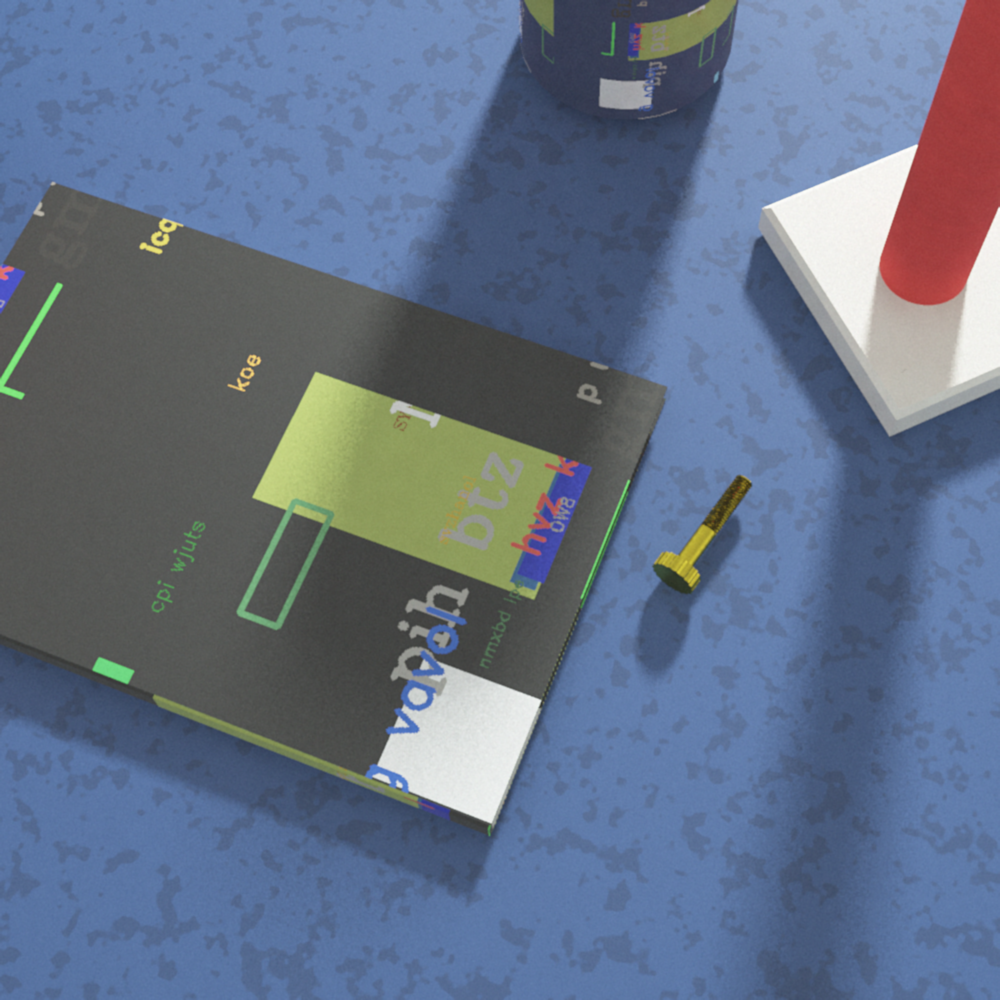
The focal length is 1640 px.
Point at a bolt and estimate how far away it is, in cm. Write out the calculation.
Position in the image: (684, 562)
Edge pixels: (667, 585), (746, 477)
Apparent size = √((746 − 667)² + (585 − 477)²) = 134 px
True size ≈ 4.2 cm
Depth = focal length × true size ÷ apparent size = 1640 × 4.2 ÷ 134 = 51.4 cm
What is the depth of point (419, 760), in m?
0.467
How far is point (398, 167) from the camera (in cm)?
56.3
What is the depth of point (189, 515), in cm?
50.1
